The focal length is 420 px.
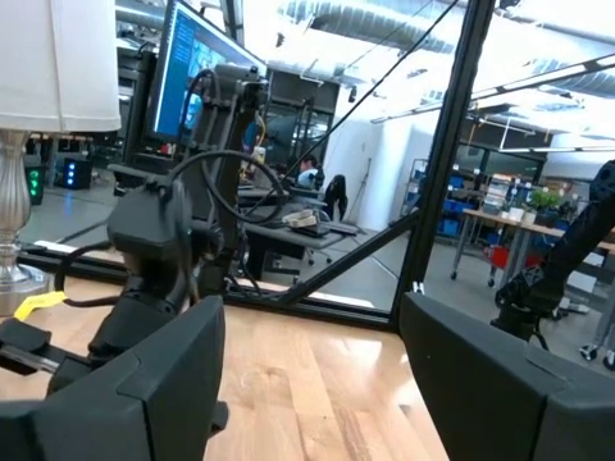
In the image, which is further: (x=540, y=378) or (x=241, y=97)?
(x=241, y=97)

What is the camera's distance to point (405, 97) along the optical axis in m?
4.828

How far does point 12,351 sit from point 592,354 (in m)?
3.954

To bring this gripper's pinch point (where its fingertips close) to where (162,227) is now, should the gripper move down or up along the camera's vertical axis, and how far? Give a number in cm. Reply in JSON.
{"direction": "up", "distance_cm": 2.3}

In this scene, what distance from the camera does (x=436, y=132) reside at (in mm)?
746

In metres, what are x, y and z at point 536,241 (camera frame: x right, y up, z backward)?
(2.138, -0.104, -4.077)

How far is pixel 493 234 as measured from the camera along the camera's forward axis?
5003 mm

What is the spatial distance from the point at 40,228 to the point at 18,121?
12.128ft

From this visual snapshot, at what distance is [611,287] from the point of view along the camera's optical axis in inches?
135.55

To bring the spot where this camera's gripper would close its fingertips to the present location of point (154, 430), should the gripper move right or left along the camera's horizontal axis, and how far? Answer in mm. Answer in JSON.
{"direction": "left", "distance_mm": 23}

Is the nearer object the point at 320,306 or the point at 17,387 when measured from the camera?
the point at 17,387

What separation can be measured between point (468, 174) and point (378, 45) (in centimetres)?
183.7

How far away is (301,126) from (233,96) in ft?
13.486

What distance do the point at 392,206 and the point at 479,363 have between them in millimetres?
4955

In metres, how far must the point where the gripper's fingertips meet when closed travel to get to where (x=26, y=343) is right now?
0.268

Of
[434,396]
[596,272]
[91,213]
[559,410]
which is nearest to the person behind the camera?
[559,410]

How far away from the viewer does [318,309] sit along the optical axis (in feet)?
2.497

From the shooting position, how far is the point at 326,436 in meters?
0.431

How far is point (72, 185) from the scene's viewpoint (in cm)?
532.1

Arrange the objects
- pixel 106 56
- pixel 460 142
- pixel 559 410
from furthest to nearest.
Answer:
pixel 460 142 > pixel 106 56 > pixel 559 410

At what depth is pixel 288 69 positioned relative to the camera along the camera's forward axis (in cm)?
489.1

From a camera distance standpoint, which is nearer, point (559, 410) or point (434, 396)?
point (559, 410)

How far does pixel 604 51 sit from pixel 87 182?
5.849 meters

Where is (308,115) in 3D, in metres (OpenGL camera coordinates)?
(-0.004, 1.238, -4.515)

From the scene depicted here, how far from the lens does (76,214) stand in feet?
13.781

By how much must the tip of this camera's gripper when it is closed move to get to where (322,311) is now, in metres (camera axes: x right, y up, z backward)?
(0.024, -0.127, -0.646)

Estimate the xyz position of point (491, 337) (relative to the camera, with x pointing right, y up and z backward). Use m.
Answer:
(0.034, -0.020, -0.079)
